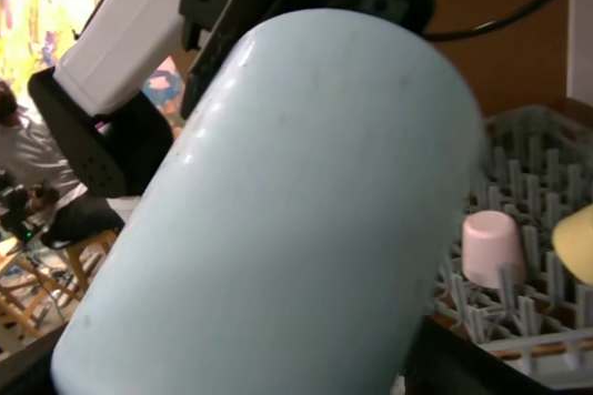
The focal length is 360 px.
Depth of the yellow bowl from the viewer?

37.8cm from the camera.

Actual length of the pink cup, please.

Roughly 10.3cm at its longest.

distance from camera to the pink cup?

Depth: 45.4cm.

